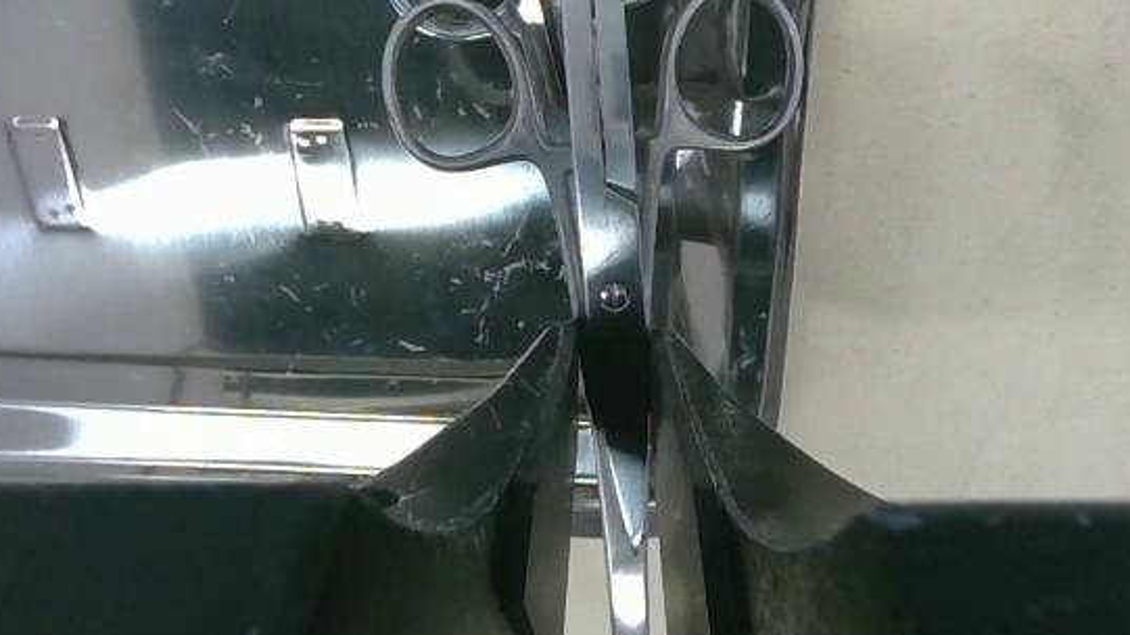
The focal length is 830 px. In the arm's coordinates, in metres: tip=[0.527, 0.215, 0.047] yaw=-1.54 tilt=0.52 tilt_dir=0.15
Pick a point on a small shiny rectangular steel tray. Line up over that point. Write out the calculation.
Small shiny rectangular steel tray: pixel (201, 268)
Spot straight below the gripper: (612, 343)
Error right in the picture ≈ -0.091 m
Error up in the picture ≈ 0.004 m
Picture right, in the arm's axes = (cos(yaw), sin(yaw)) = (cos(-1.54), sin(-1.54)) = (0.031, -1.000)
Picture up, in the arm's axes = (-sin(yaw), cos(yaw)) = (1.000, 0.031)
Move = error right · picture right + error up · picture up = -0.091 · (0.031, -1.000) + 0.004 · (1.000, 0.031) = (0.001, 0.091) m
New position = tip + move = (0.527, 0.215) + (0.001, 0.091) = (0.528, 0.306) m
Length of the move = √(0.001² + 0.091²) = 0.091 m
Lined up to begin with (within 0.02 m)? 0.091 ≥ 0.02, so no
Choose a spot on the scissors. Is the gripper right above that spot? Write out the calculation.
Scissors: pixel (600, 170)
Spot straight below the gripper: (612, 343)
Error right in the picture ≈ -0.002 m
Error up in the picture ≈ 0.033 m
Picture right, in the arm's axes = (cos(yaw), sin(yaw)) = (cos(-1.54), sin(-1.54)) = (0.031, -1.000)
Picture up, in the arm's axes = (-sin(yaw), cos(yaw)) = (1.000, 0.031)
Move = error right · picture right + error up · picture up = -0.002 · (0.031, -1.000) + 0.033 · (1.000, 0.031) = (0.033, 0.003) m
New position = tip + move = (0.527, 0.215) + (0.033, 0.003) = (0.560, 0.218) m
Length of the move = √(0.033² + 0.003²) = 0.033 m
Lined up (within 0.02 m)? 0.033 ≥ 0.02, so no
